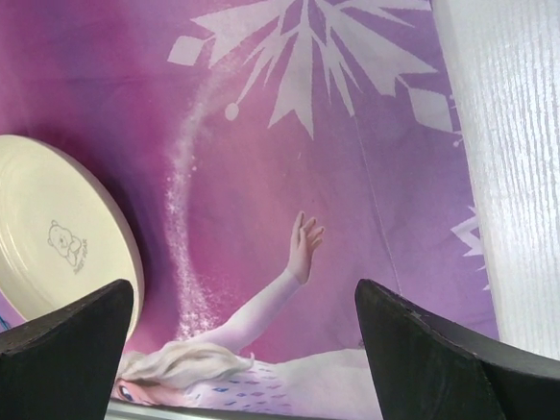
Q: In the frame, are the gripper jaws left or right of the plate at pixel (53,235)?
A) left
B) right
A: B
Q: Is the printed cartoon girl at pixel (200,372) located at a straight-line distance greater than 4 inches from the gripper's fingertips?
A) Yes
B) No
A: A
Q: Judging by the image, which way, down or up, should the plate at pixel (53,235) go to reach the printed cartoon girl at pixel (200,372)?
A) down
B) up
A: A
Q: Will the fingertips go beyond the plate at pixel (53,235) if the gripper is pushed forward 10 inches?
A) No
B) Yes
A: B
